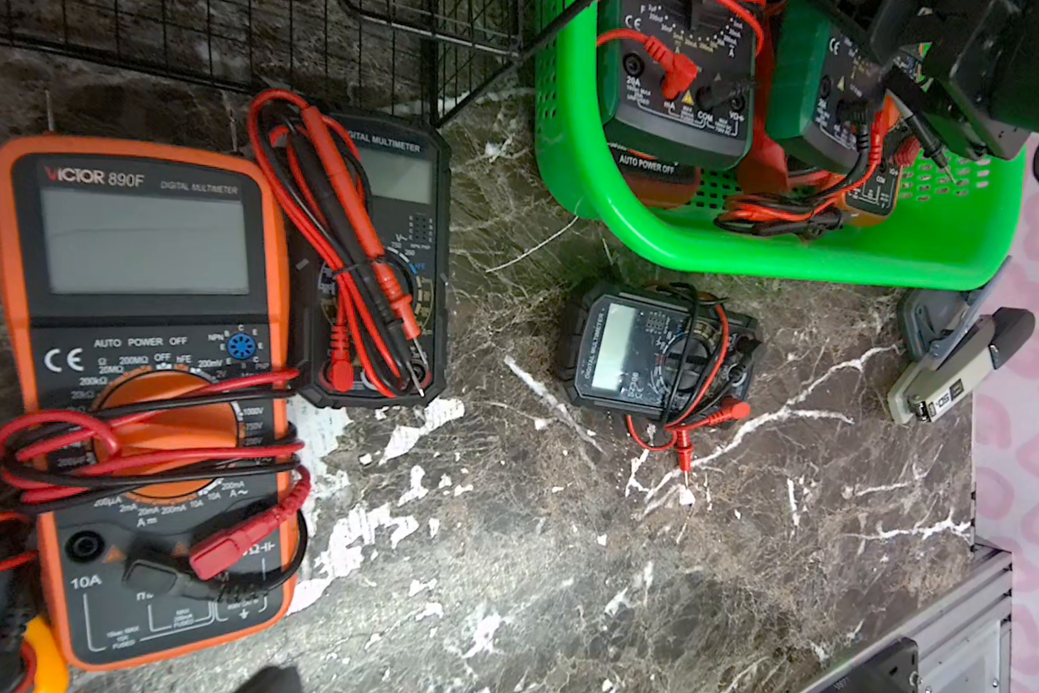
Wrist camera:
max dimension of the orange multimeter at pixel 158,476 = 170 millimetres
